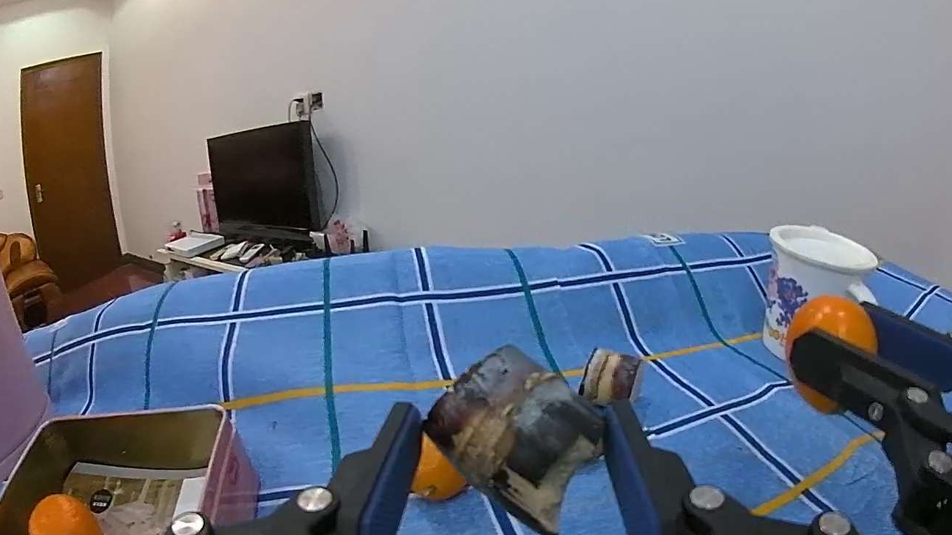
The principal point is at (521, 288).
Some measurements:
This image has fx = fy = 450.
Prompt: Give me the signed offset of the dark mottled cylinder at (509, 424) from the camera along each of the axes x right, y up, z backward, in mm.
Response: -1, -30, -104

